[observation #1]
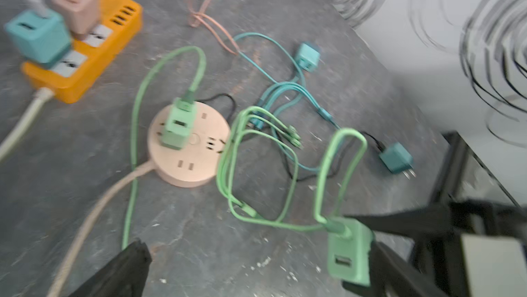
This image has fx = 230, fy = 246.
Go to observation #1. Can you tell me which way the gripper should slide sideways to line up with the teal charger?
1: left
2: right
1
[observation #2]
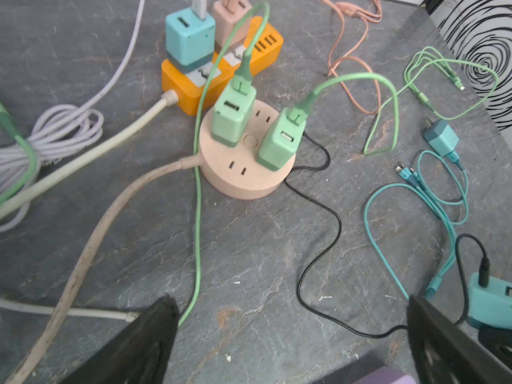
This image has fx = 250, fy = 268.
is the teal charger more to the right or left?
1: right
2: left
1
